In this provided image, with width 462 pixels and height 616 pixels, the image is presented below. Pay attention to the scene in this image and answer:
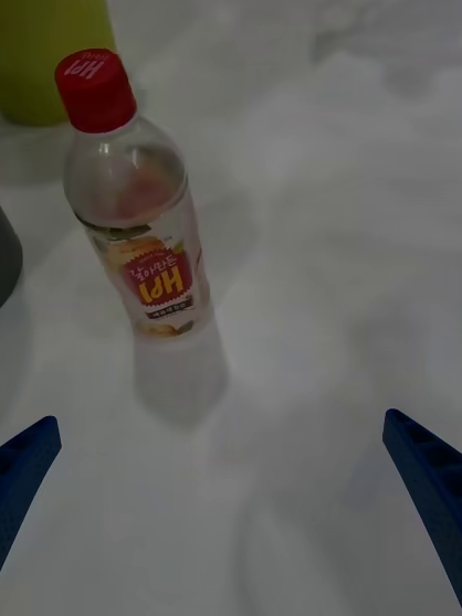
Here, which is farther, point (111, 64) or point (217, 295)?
point (217, 295)

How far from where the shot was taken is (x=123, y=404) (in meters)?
0.321

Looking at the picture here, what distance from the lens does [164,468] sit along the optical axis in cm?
29.6

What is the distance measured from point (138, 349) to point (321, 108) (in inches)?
13.19

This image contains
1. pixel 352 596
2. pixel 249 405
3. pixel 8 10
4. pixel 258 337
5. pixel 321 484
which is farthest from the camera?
pixel 8 10

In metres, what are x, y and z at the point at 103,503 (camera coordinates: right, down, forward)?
(-0.085, 0.130, 0.287)

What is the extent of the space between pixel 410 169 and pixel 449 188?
0.133 ft

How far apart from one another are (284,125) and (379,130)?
0.100 m

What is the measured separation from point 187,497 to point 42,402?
0.132m

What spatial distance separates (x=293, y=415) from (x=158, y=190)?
0.596 ft

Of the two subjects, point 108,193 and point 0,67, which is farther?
point 0,67

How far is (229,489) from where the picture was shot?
0.941 ft

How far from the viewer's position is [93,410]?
0.320 m

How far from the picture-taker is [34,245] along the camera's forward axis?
1.330 feet

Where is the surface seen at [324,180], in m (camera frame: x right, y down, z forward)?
(0.091, -0.124, 0.422)

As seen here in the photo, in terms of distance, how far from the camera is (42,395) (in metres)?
0.329

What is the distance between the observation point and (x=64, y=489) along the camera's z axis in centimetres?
29.3

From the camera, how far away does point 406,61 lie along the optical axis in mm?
513

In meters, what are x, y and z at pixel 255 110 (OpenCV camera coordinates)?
(0.028, -0.222, 0.484)

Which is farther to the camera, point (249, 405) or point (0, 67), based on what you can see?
point (0, 67)

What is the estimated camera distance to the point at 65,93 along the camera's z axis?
18.1cm

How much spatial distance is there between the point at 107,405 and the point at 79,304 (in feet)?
0.319

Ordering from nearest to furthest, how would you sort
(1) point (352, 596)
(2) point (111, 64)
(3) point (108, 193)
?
(2) point (111, 64) < (3) point (108, 193) < (1) point (352, 596)
